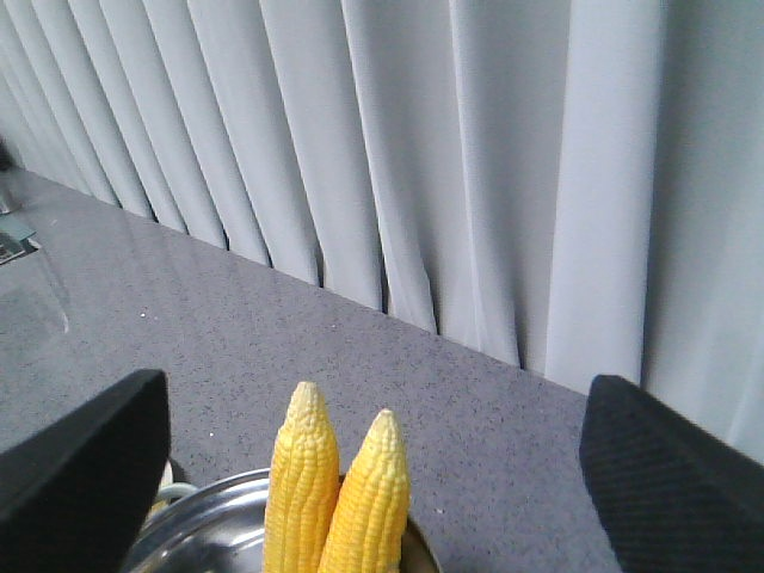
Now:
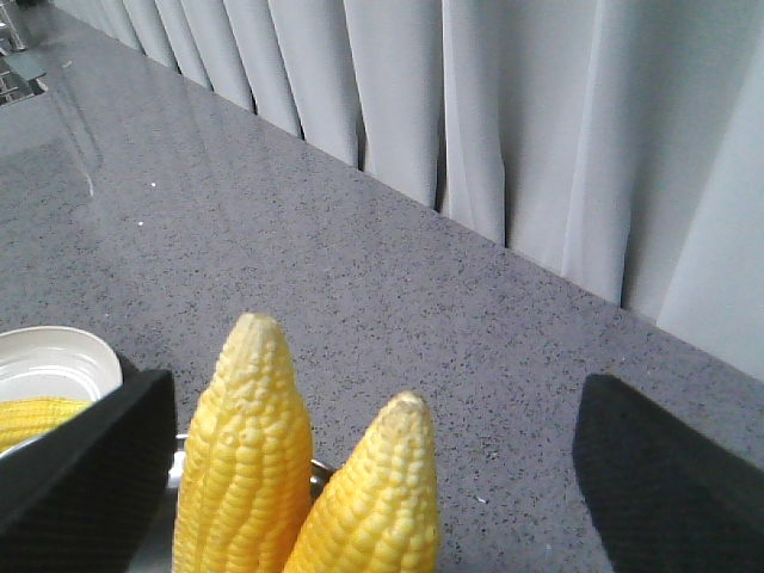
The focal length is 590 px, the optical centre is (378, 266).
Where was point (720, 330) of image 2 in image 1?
[581, 374]
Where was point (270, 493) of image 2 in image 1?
[321, 475]
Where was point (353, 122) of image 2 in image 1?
[312, 250]
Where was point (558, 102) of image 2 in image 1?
[456, 235]
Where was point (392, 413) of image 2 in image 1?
[379, 418]
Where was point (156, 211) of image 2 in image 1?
[163, 339]
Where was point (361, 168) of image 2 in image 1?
[322, 286]
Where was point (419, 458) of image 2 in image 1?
[394, 438]
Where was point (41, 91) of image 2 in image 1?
[33, 249]
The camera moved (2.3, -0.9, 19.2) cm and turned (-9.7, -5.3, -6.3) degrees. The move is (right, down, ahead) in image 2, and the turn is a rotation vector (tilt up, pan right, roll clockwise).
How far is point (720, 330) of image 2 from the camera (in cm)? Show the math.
Match in image 1: (581, 374)
Lens distortion: small
With the camera's turn undone = (581, 374) rotated by (9.7, 5.3, 6.3) degrees = (631, 300)
Shift in x = 631 - 720 = -89 px
Pixels from centre = 631 - 378 = 253 px
Depth = (focal length * move right - pixels from centre * move ahead) / shift = (590 * 2.3 - 253 * 19.2) / (-89) = (1357 - 4857.6) / (-89) = -3500.6 / (-89) = 39.3 cm
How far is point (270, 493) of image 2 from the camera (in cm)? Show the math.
Match in image 1: (321, 475)
Lens distortion: small
With the camera's turn undone = (321, 475) rotated by (9.7, 5.3, 6.3) degrees = (361, 363)
Shift in y = 363 - 493 = -130 px
Pixels from centre = 363 - 266 = 97 px
Depth = (focal length * move down - pixels from centre * move ahead) / shift = (590 * (-0.9) - 97 * 19.2) / (-130) = (-531 - 1862.4) / (-130) = -2393.4 / (-130) = 18.4 cm
